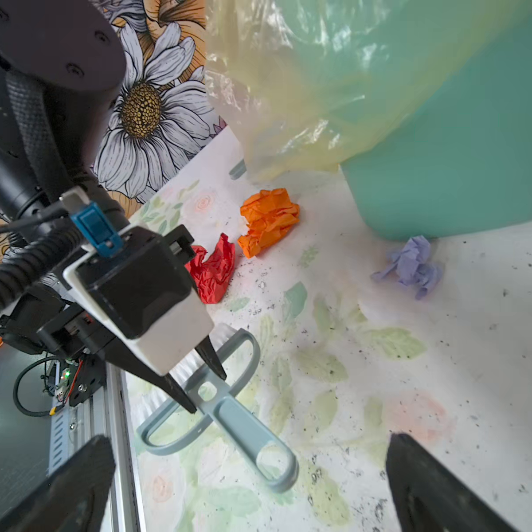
Prompt: If the robot picked up the paper scraps at pixel column 270, row 220 and set it down at the smooth green plastic bin at pixel column 500, row 160, would the object move farther from the camera or closer to the camera?
Response: closer

Prompt: The gripper should back off from the paper scraps at pixel column 270, row 220; which way should it move sideways?
Response: left

Prompt: In the camera view, which horizontal direction from the gripper is the smooth green plastic bin at pixel column 500, row 160 in?
Response: right

